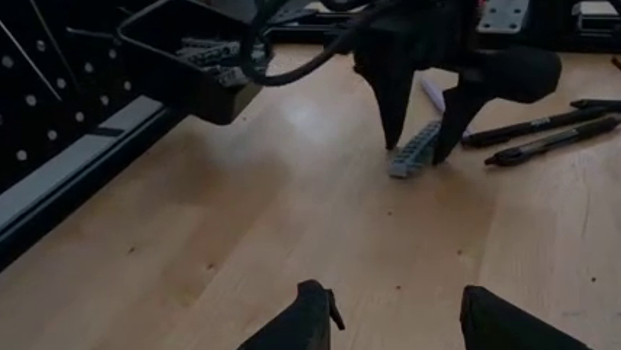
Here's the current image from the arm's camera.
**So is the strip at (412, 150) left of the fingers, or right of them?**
Right, judging by the image.

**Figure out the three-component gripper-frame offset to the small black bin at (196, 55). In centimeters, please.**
The small black bin at (196, 55) is 14.3 cm left, 5.6 cm up and 33.0 cm forward.

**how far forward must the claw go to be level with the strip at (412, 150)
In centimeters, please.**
Roughly 31.3 cm.

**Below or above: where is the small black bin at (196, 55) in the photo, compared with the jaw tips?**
In the photo, the small black bin at (196, 55) is above the jaw tips.

